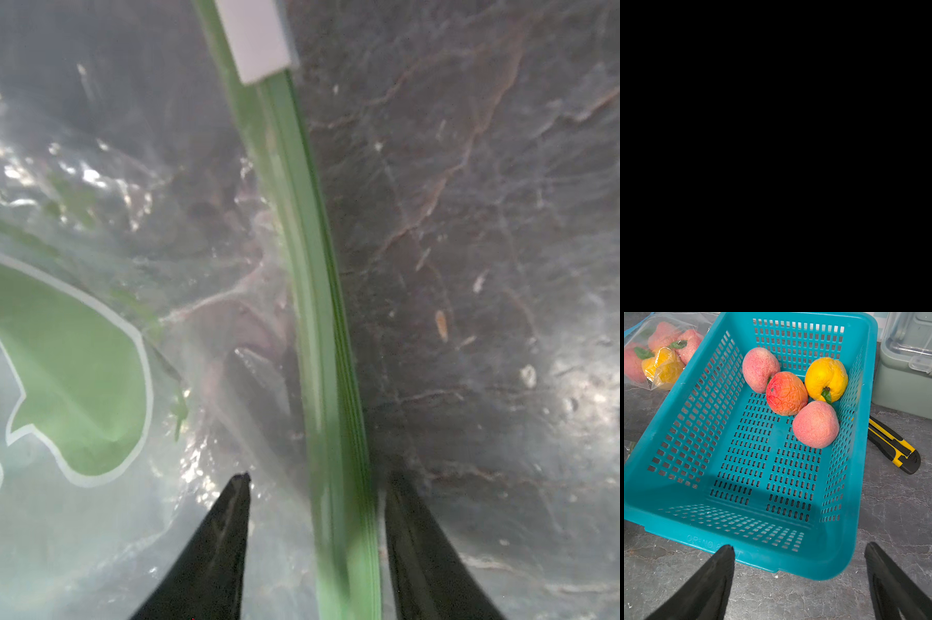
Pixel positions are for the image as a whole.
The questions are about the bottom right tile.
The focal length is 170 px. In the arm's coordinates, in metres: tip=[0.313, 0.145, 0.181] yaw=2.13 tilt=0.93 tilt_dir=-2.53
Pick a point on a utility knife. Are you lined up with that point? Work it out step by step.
Utility knife: pixel (894, 447)
Spot straight below the gripper: (804, 557)
Gap right in the image ≈ 0.146 m
Gap up in the image ≈ 0.148 m
Image right, in the arm's axes = (cos(yaw), sin(yaw)) = (cos(2.13), sin(2.13)) = (-0.531, 0.848)
Image up, in the arm's axes = (-sin(yaw), cos(yaw)) = (-0.848, -0.531)
Move = gap right × image right + gap up × image up = 0.146 × (-0.531, 0.848) + 0.148 × (-0.848, -0.531) = (-0.203, 0.045) m
New position = tip + move = (0.313, 0.145) + (-0.203, 0.045) = (0.110, 0.190) m
Length of the move = √((-0.203)² + 0.045²) = 0.208 m
Lined up (within 0.02 m)? 0.208 ≥ 0.02, so no
